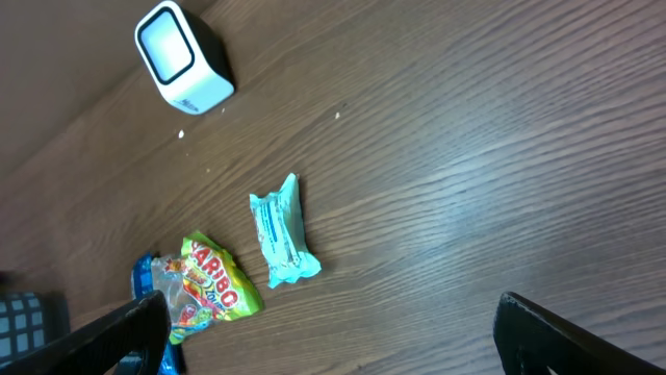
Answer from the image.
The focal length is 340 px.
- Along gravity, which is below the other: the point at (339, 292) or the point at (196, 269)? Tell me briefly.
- The point at (339, 292) is lower.
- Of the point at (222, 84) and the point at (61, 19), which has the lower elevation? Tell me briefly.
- It's the point at (222, 84).
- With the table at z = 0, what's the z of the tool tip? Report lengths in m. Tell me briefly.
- The tips are 0.272 metres up.
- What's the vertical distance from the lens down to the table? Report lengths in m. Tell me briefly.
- The camera is at 0.359 metres.
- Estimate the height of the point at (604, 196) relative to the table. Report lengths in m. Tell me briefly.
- It's 0.000 metres up.
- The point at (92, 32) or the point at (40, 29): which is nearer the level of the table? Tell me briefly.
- The point at (92, 32) is lower.
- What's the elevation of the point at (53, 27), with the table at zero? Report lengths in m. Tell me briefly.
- Its height is 0.124 metres.
